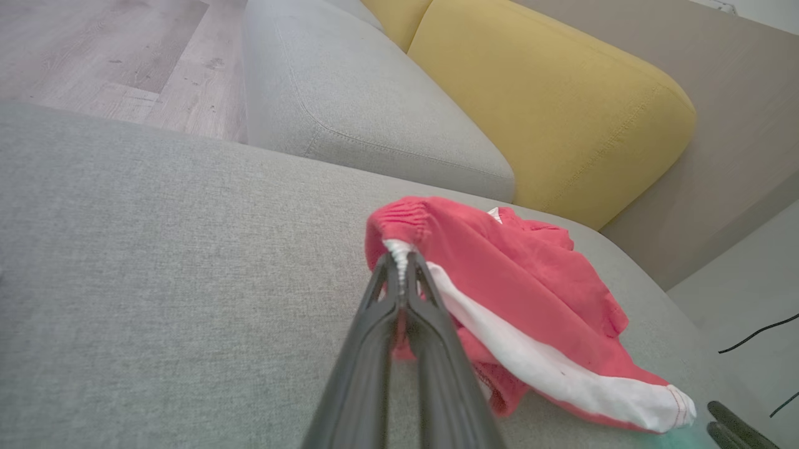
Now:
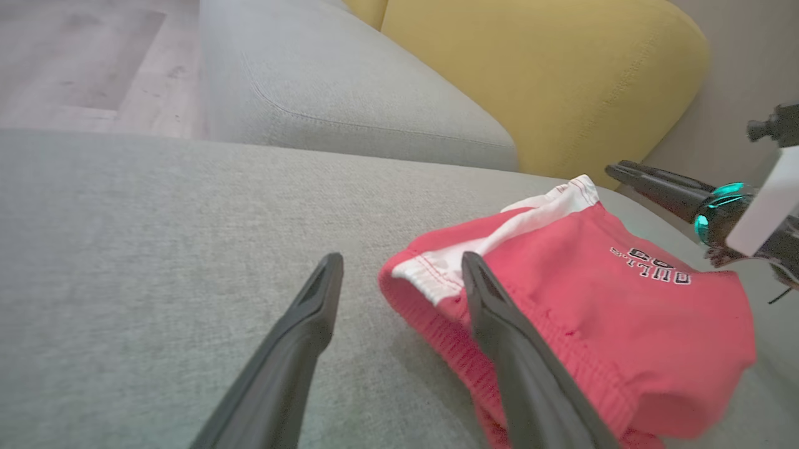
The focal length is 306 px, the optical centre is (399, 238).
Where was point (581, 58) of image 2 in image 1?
[581, 111]
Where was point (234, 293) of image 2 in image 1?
[308, 265]
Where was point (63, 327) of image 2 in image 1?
[216, 270]
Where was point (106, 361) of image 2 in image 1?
[242, 292]
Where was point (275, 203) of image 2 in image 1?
[329, 209]
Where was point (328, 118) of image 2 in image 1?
[358, 138]
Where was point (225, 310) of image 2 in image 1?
[304, 274]
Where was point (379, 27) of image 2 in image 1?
[407, 50]
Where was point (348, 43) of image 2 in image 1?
[380, 68]
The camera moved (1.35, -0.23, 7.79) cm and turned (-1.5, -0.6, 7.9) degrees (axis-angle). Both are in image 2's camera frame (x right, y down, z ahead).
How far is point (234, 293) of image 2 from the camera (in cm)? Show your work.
In image 1: (308, 265)
Lens distortion: small
With the camera's turn undone = (308, 265) rotated by (1.5, 0.6, -7.9) degrees = (316, 269)
Shift in x = 316 - 234 = 82 px
Pixels from centre = 316 - 399 = -83 px
Depth = (focal length * move right - pixels from centre * move ahead) / shift = (306 * 1.35 - (-83) * 7.79) / 82 = (413.1 - (-646.57)) / 82 = 1059.67 / 82 = 12.9 cm
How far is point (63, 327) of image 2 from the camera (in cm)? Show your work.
In image 1: (216, 270)
Lens distortion: too large to triangulate
Depth by eye ~ 9.7 cm
